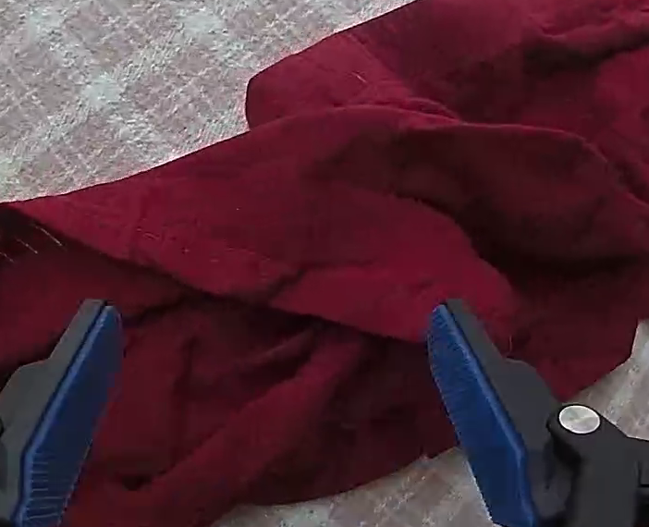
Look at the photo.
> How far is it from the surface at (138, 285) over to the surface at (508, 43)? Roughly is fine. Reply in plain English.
Straight-line distance, the surface at (138, 285) to the surface at (508, 43): 16 cm.
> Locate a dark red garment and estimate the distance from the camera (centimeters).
(378, 196), 18 cm
